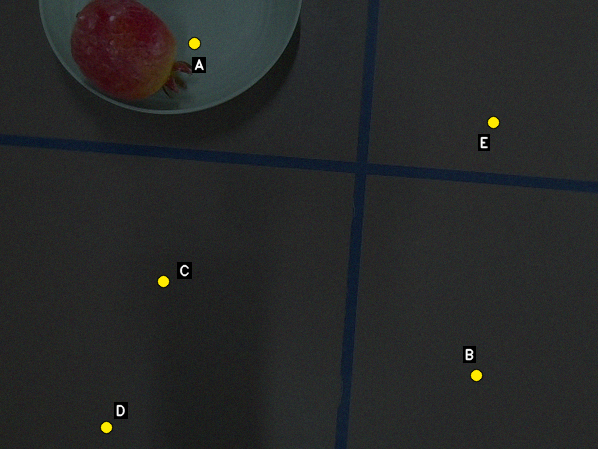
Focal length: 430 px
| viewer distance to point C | 38 cm |
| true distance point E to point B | 23 cm |
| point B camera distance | 38 cm |
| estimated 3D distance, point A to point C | 22 cm |
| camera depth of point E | 39 cm |
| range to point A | 39 cm |
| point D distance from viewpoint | 38 cm |
